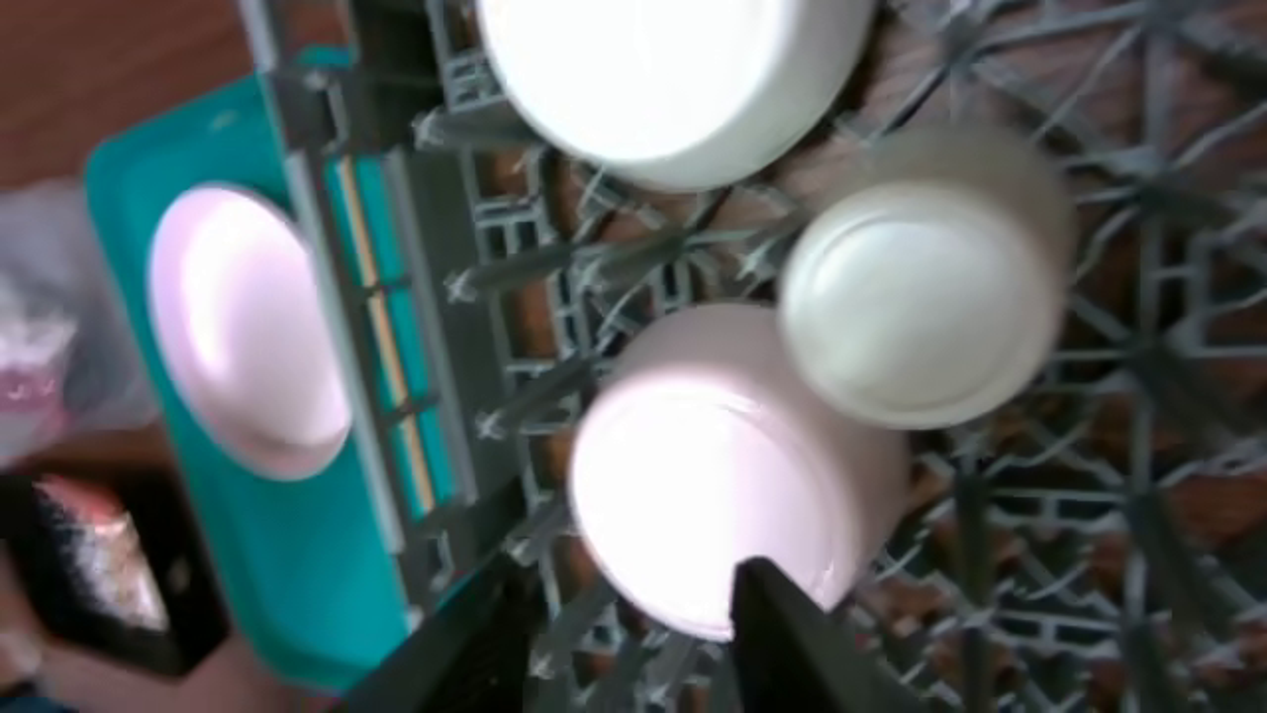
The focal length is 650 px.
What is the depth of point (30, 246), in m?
0.468
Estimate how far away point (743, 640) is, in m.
0.088
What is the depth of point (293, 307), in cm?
39.4
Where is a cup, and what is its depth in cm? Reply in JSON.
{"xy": [921, 298], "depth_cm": 13.6}
